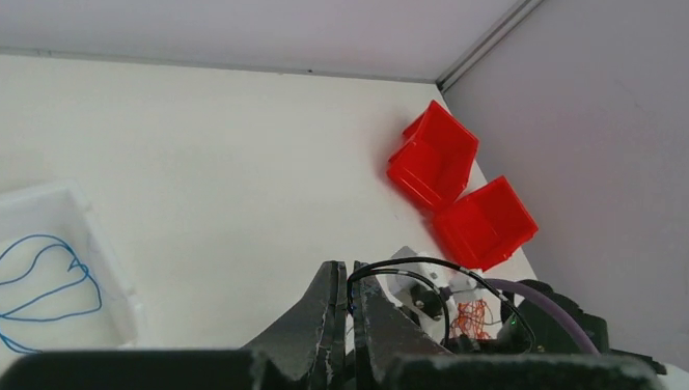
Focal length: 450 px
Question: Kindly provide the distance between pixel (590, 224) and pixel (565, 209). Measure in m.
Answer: approximately 0.055 m

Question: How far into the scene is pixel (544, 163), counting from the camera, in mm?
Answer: approximately 873 mm

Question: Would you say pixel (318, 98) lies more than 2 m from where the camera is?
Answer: no

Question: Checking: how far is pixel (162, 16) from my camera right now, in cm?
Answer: approximately 59.9 cm

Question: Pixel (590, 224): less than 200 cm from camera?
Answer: yes

